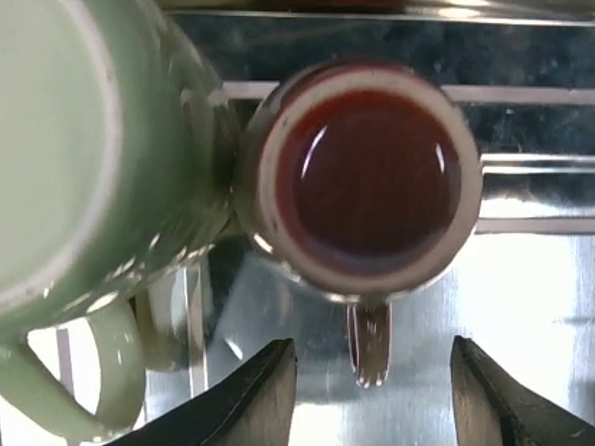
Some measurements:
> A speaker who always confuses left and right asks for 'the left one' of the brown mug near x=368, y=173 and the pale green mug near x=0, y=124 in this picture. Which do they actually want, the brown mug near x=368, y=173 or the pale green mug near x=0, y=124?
The brown mug
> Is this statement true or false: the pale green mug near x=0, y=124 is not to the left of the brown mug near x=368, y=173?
False
